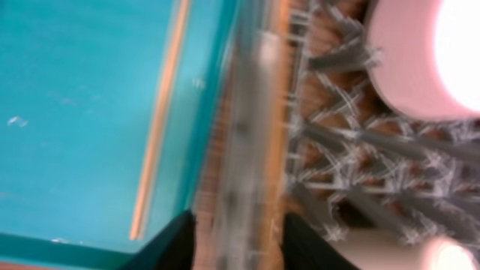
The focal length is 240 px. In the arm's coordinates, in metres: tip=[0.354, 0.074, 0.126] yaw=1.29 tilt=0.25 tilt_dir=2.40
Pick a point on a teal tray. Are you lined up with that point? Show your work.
Teal tray: at (82, 46)
Going straight down, the gripper lands at: (222, 143)
Offset right in the picture ~ -0.113 m
Offset up in the picture ~ 0.082 m
Picture right, in the arm's axes = (cos(yaw), sin(yaw)) = (cos(1.29), sin(1.29)) = (0.277, 0.961)
Picture up, in the arm's axes = (-sin(yaw), cos(yaw)) = (-0.961, 0.277)
Move = offset right * picture right + offset up * picture up = -0.113 * (0.277, 0.961) + 0.082 * (-0.961, 0.277) = (-0.110, -0.086) m
Target = tip + move = (0.354, 0.074) + (-0.110, -0.086) = (0.244, -0.012) m
Distance to move = sqrt((-0.110)**2 + (-0.086)**2) = 0.140 m
Lined up (within 0.02 m)? 0.140 >= 0.02, so no
